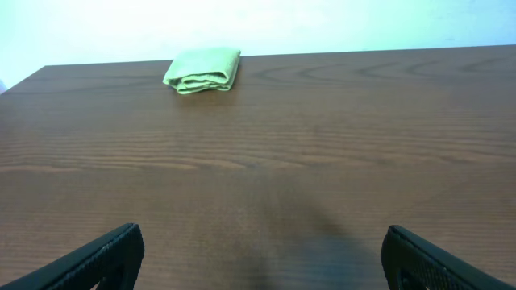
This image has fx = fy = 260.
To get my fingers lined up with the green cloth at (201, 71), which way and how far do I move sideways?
left: 10.0 cm
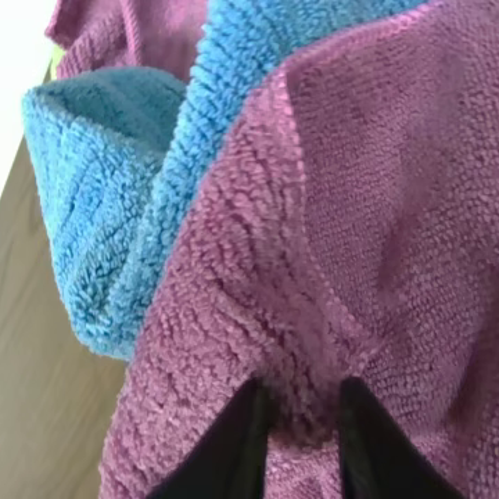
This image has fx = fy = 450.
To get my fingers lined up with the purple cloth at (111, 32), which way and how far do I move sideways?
left: 9.1 cm
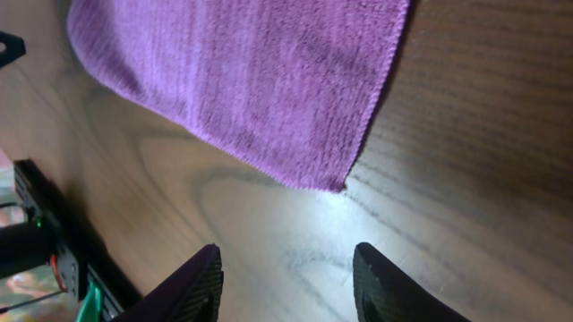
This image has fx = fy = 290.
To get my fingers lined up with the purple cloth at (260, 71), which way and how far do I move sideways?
left: 1.4 cm
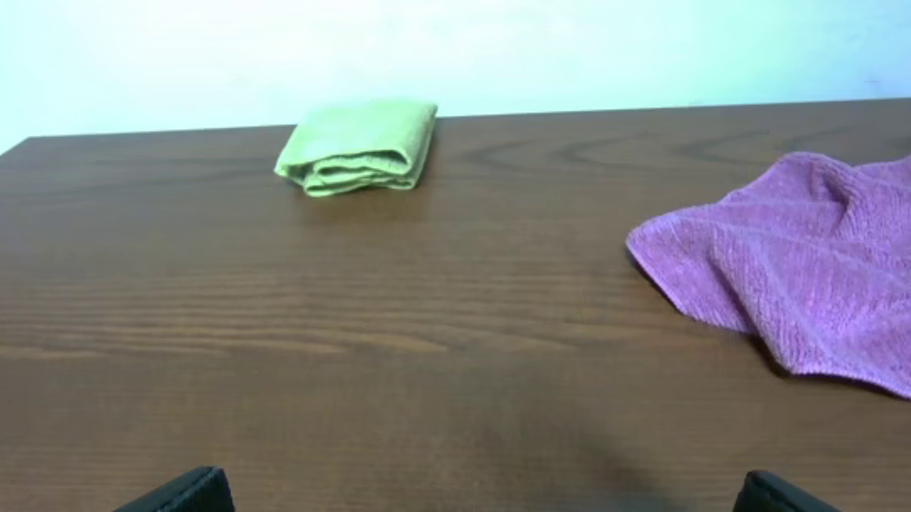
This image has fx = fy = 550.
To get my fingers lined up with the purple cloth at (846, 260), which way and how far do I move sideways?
right: 23.6 cm
